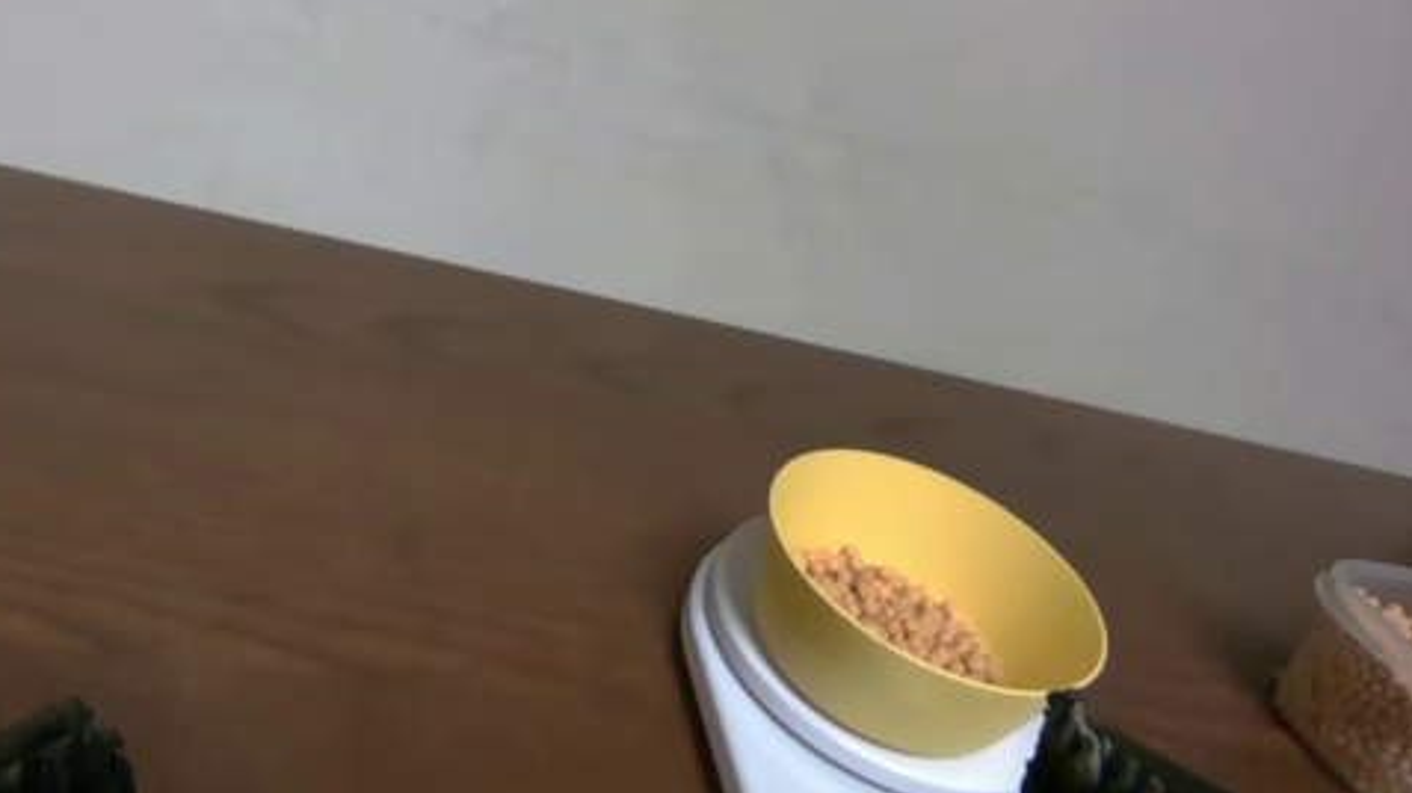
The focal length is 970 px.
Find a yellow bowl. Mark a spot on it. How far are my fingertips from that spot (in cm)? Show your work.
Where the fingertips would meet: pixel (574, 770), depth ≈ 9.5 cm
Yellow bowl: pixel (851, 498), depth ≈ 36.9 cm
Ahead = object depth − fingertip depth = 36.9 − 9.5 = 27.4 cm
Right of the fingertips ≈ 10.3 cm
Down from the fingertips ≈ -0.7 cm
Straight-line distance = √(ahead² + right² + down²) = √(27.4² + 10.3² + (-0.7)²) = 29.3 cm
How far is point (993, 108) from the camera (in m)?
0.610
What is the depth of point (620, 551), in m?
0.411
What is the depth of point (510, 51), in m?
0.544
